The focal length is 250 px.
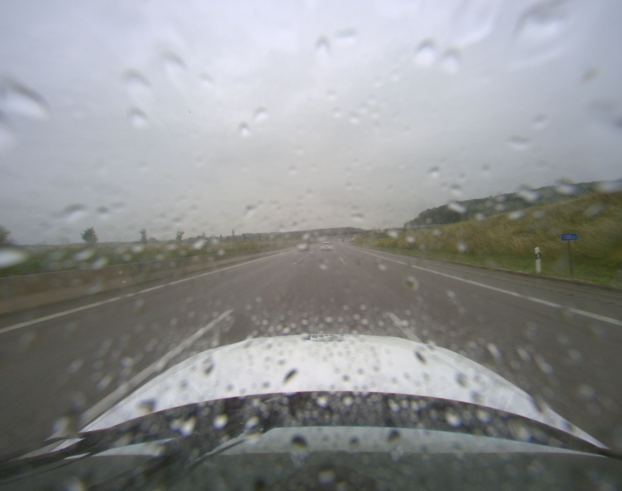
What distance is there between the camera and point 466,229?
24.7 meters

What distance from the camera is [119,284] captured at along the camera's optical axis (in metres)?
8.86

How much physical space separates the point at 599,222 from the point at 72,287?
20921 mm

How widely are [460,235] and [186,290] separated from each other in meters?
24.3

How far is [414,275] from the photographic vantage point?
10355 millimetres

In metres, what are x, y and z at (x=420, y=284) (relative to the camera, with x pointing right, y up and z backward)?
(3.74, -1.31, -8.33)

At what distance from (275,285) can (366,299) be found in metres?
3.44

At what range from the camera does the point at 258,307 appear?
5873 millimetres

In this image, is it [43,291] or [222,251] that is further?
[222,251]

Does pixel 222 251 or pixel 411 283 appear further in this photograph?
pixel 222 251

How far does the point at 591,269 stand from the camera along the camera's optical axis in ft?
32.6

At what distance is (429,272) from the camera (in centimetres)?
1139

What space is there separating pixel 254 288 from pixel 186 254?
748 cm

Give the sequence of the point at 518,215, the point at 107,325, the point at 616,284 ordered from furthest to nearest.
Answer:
the point at 518,215
the point at 616,284
the point at 107,325

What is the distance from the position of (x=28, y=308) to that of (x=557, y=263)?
19498mm

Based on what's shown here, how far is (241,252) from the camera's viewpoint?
859 inches

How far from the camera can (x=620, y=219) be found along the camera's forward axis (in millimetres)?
11280

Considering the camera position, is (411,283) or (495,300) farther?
(411,283)

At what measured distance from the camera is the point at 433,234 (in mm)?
31004

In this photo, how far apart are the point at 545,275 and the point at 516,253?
6437 millimetres

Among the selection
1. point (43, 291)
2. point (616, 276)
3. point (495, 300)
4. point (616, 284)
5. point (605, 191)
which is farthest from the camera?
point (605, 191)

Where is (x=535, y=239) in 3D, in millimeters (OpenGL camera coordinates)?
(13401, 368, -14278)

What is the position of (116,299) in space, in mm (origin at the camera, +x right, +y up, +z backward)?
(-5373, -1462, -7180)
